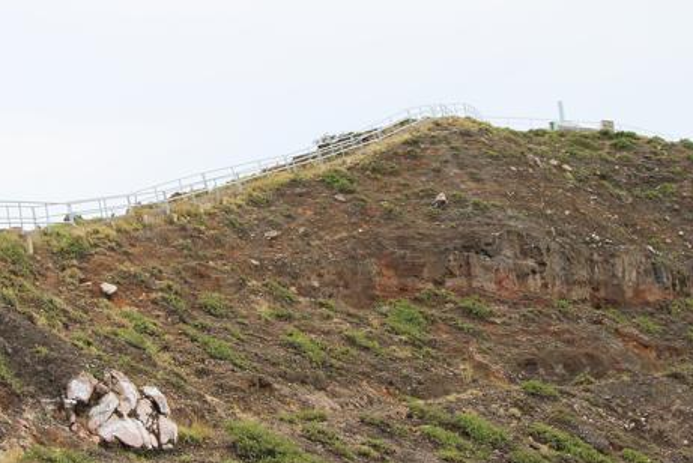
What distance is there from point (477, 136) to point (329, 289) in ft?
61.9

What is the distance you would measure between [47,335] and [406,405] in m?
10.5

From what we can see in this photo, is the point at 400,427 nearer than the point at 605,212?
Yes

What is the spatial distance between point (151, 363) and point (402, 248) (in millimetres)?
16209

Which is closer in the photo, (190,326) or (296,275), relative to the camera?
(190,326)

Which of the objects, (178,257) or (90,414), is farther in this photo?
(178,257)

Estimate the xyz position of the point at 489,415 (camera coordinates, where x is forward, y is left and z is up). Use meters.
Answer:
(26.28, -3.60, -4.72)

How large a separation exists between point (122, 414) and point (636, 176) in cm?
3872

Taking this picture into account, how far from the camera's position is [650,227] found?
149 feet

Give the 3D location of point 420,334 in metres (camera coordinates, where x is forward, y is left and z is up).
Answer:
(31.18, -2.19, -3.15)

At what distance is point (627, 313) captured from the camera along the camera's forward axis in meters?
37.6

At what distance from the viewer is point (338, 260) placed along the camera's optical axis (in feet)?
114

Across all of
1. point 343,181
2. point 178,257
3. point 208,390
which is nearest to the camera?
point 208,390

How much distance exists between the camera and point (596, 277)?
38.5 meters

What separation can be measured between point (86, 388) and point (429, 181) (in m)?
27.4

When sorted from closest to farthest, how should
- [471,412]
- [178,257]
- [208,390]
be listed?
[208,390] < [471,412] < [178,257]

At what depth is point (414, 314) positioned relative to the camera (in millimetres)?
32592

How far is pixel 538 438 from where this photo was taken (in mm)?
25603

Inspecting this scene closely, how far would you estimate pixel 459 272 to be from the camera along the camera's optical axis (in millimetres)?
35822

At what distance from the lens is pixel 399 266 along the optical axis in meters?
35.6

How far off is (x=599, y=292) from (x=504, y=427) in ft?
45.8

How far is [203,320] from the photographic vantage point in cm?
2661

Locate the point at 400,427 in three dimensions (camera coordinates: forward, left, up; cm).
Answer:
(2347, -122, -454)
